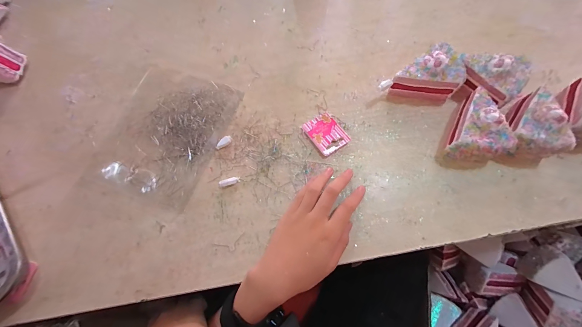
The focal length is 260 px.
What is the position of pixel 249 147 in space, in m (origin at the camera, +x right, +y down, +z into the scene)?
(-0.059, -0.022, 0.371)

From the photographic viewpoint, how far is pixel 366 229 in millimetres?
330

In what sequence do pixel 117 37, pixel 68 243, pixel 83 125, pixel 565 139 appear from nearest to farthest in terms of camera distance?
pixel 565 139, pixel 68 243, pixel 83 125, pixel 117 37

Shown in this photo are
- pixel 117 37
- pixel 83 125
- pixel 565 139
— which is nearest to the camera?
pixel 565 139

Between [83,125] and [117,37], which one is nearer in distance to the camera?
[83,125]

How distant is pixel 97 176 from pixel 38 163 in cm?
11.3

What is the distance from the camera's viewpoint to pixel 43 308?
321mm

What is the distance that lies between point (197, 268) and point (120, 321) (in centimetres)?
20.2

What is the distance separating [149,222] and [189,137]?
0.12m

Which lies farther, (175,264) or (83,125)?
(83,125)

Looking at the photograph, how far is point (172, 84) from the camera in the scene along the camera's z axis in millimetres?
403

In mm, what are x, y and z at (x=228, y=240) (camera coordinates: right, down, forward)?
(-79, 98, 330)

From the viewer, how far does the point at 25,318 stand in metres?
0.32

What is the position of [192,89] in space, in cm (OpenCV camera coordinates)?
(-14.9, -11.3, 39.7)

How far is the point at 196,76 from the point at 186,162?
146 millimetres

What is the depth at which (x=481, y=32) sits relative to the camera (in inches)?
16.43

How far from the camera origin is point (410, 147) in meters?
0.36

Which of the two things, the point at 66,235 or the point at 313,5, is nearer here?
the point at 66,235

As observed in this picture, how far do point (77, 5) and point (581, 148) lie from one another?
829mm

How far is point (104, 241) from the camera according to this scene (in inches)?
13.49

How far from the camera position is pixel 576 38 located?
0.41 meters

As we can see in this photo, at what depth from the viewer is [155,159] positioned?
0.37 metres

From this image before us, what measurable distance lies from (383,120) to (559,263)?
37.3 cm
